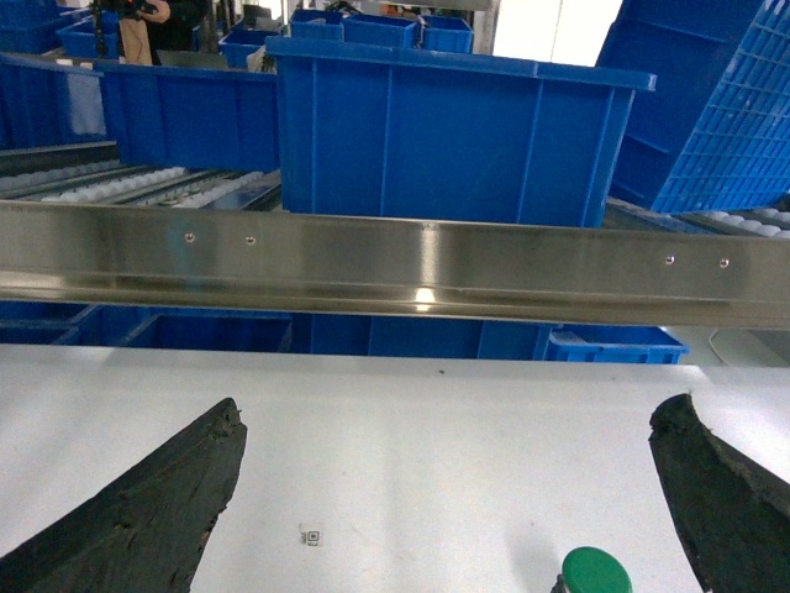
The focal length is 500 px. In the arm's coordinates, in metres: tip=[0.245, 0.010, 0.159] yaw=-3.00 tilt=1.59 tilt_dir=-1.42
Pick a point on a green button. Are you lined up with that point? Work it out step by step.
Green button: at (595, 572)
Spot straight below the gripper: below the image
Error right in the image ≈ 0.108 m
Error up in the image ≈ 0.095 m
Image right, in the arm's axes = (cos(yaw), sin(yaw)) = (cos(-3.00), sin(-3.00)) = (-0.990, -0.141)
Image up, in the arm's axes = (-sin(yaw), cos(yaw)) = (0.141, -0.990)
Move = error right * image right + error up * image up = 0.108 * (-0.990, -0.141) + 0.095 * (0.141, -0.990) = (-0.094, -0.109) m
New position = tip + move = (0.245, 0.010) + (-0.094, -0.109) = (0.151, -0.099) m
Length of the move = sqrt((-0.094)^2 + (-0.109)^2) = 0.144 m
Lined up (within 0.02 m)? 0.144 >= 0.02, so no
